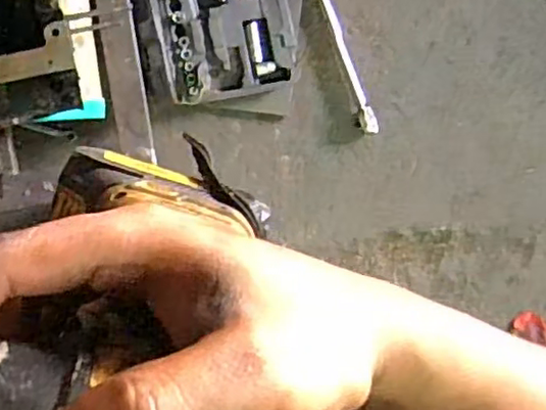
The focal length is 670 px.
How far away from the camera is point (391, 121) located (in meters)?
1.446

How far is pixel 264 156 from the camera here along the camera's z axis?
136.9cm

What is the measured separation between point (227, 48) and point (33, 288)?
1.140 m

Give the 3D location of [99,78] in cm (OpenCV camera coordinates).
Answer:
(-25.6, -18.7, 96.4)

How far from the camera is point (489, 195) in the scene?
1.495 meters

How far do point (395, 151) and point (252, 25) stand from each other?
1.364 ft

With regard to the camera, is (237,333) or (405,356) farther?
(405,356)

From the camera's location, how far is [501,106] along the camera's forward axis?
150.1cm

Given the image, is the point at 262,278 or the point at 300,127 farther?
the point at 300,127

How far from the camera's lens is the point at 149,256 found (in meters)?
0.196

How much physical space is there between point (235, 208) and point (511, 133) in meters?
1.285

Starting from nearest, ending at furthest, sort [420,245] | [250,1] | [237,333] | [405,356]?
[237,333] → [405,356] → [250,1] → [420,245]

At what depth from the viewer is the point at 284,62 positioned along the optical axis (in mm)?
1325

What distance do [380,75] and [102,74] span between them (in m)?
0.684

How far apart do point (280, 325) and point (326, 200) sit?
1.223 metres

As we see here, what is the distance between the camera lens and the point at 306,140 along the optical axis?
1.396m

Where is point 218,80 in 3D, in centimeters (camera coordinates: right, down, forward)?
(-10.6, -24.4, 128.8)

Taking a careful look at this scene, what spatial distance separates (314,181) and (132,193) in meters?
1.077

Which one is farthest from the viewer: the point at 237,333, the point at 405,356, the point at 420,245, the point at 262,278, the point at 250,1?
the point at 420,245

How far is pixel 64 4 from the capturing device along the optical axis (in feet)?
3.043

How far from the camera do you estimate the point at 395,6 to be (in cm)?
143.2

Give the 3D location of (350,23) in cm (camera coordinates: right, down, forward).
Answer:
(16.5, -39.0, 141.3)
